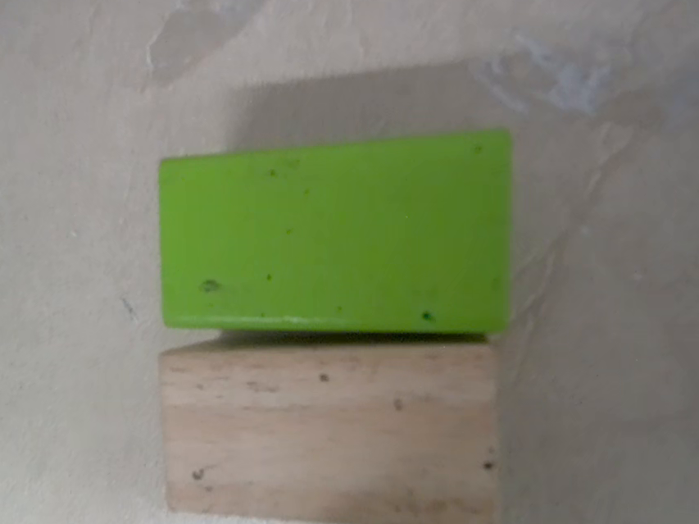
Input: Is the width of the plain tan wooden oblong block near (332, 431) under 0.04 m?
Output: yep
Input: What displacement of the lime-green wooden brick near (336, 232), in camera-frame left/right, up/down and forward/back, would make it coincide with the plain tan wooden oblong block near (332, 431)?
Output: 0.000 m to the left, 0.032 m down, 0.003 m forward
